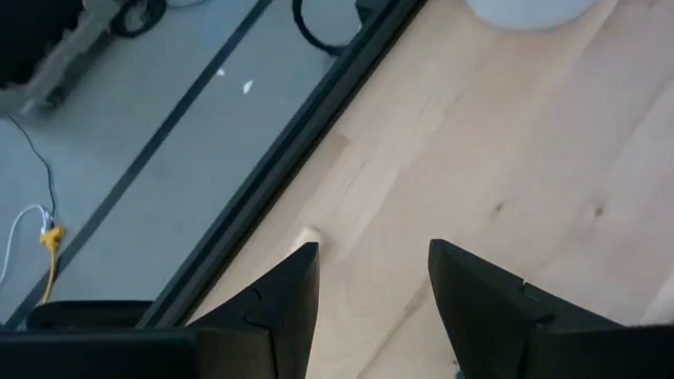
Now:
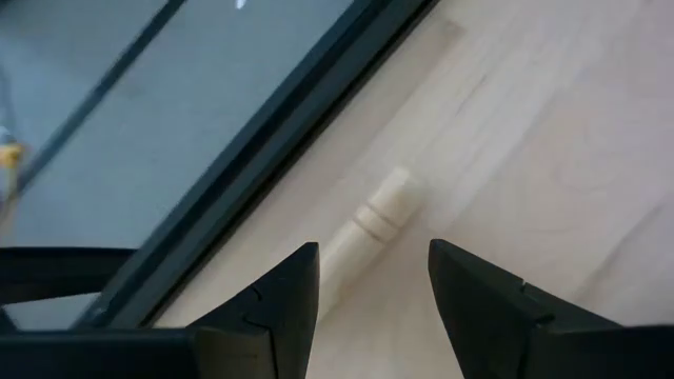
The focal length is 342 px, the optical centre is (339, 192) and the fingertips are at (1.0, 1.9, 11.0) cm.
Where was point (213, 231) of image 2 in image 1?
[204, 278]
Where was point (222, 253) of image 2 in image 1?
[212, 292]
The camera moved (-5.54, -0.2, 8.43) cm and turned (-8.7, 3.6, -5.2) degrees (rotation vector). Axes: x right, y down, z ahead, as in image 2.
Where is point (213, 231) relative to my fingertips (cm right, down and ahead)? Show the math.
Same point in image 1: (204, 278)
Lens distortion: small
Without the rotation = (204, 278) rotated by (8.7, -3.6, 5.2) degrees = (177, 213)
Disparity in x = 177 - 213 = -36 px
Pixels from centre = 177 - 339 = -162 px
Depth = (focal length * move right - pixels from centre * move ahead) / disparity = (342 * (-5.54) - (-162) * 8.43) / (-36) = (-1894.68 - (-1365.66)) / (-36) = -529.02 / (-36) = 14.7 cm
Right of the camera = (x - centre x) * depth / focal length = (213 - 339) * 14.7 / 342 = -5.4 cm
Down from the camera = (y - centre y) * depth / focal length = (231 - 192) * 14.7 / 342 = 1.7 cm
Offset = (right, down, depth) - fingertips = (-5.4, 1.7, 14.7) - (1.0, 1.9, 11.0) = (-6.4, -0.2, 3.7) cm
Between the fingers? no
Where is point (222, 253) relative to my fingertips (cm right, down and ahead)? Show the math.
Same point in image 1: (212, 292)
Lens distortion: small
Without the rotation = (212, 292) rotated by (8.7, -3.6, 5.2) degrees = (185, 227)
Disparity in x = 185 - 222 = -37 px
Pixels from centre = 185 - 339 = -154 px
Depth = (focal length * move right - pixels from centre * move ahead) / disparity = (342 * (-5.54) - (-154) * 8.43) / (-37) = (-1894.68 - (-1298.22)) / (-37) = -596.46 / (-37) = 16.1 cm
Right of the camera = (x - centre x) * depth / focal length = (222 - 339) * 16.1 / 342 = -5.5 cm
Down from the camera = (y - centre y) * depth / focal length = (253 - 192) * 16.1 / 342 = 2.9 cm
Offset = (right, down, depth) - fingertips = (-5.5, 2.9, 16.1) - (1.0, 1.9, 11.0) = (-6.5, 1.0, 5.1) cm
Between the fingers? no
